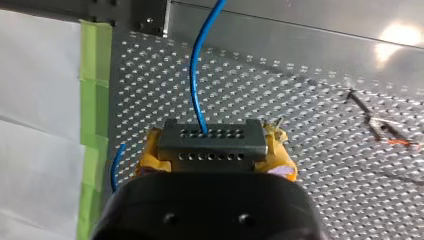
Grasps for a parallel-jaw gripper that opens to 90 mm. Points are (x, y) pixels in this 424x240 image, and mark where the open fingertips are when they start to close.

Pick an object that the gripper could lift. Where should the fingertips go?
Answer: [[351, 110], [369, 94]]

